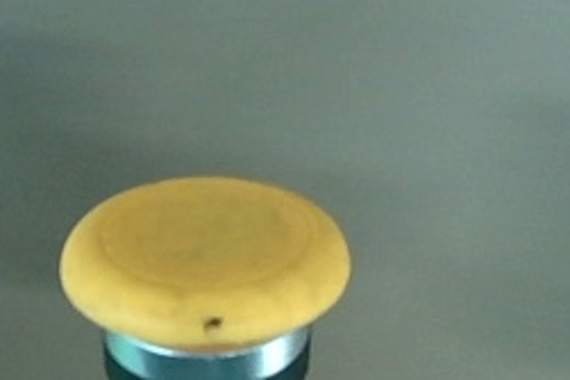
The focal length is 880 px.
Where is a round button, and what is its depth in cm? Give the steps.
Position in the image: (185, 262)
Opposite edges: (62, 265), (348, 265)
Span in the image = 348 - 62 = 286 px
True span ≈ 4.3 cm
Distance from the camera = focal length × true span / span in the image = 880 × 4.3 / 286 = 13.2 cm
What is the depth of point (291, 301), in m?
0.124
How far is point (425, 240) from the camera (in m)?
0.277
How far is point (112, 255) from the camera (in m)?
0.130
